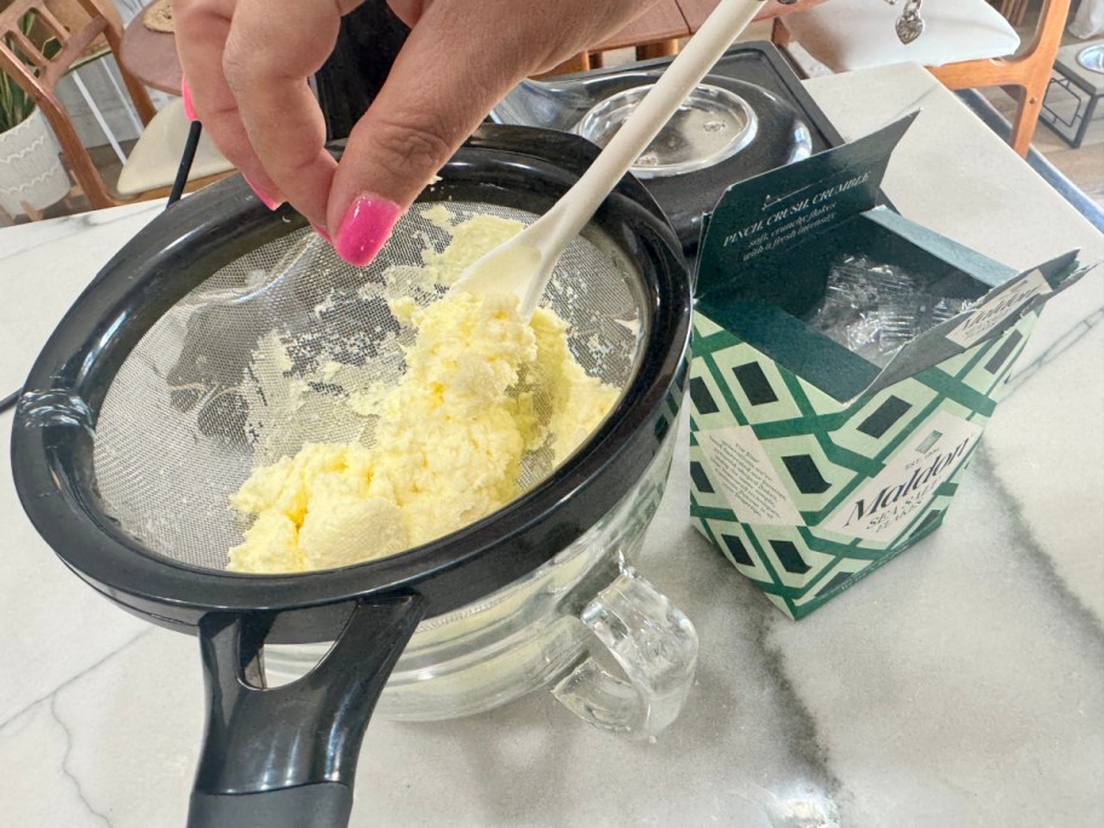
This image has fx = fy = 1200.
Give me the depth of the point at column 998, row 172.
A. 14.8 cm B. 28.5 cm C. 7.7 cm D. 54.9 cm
D
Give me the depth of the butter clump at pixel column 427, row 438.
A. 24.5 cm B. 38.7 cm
B
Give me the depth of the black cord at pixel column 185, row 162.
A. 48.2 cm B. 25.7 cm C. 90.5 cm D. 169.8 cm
A
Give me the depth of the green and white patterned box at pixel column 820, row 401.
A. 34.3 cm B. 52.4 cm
A
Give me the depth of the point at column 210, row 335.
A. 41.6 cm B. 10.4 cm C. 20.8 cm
A
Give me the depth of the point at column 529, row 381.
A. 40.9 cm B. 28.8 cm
A
